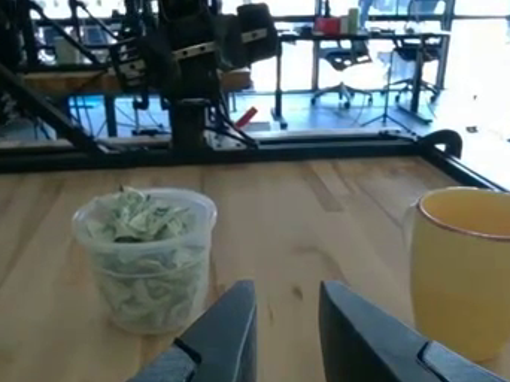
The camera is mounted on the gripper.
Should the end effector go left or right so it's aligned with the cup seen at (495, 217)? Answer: Right, judging by the image.
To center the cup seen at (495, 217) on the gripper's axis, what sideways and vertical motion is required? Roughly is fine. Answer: It's 16 centimeters right and 6 centimeters down in the gripper's frame.
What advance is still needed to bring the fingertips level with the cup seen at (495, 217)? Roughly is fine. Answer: Roughly 23 centimeters ahead of the tips.
